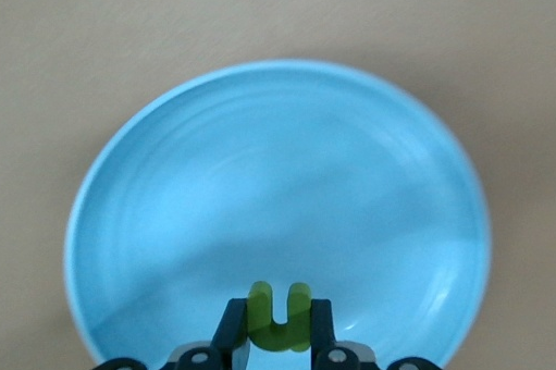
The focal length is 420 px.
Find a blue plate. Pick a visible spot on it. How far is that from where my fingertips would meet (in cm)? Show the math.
Where the fingertips would meet: at (278, 323), depth ≈ 16.4 cm
Blue plate: at (278, 172), depth ≈ 20.6 cm
Forward = object depth - fingertip depth = 20.6 - 16.4 = 4.2 cm
Right of the fingertips ≈ -0.3 cm
Down from the fingertips ≈ -5.8 cm
Straight-line distance = sqrt(forward^2 + right^2 + down^2) = sqrt(4.2^2 + (-0.3)^2 + (-5.8)^2) = 7.2 cm
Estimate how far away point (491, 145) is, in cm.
21.9
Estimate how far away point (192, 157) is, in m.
0.20
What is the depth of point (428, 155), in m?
0.20
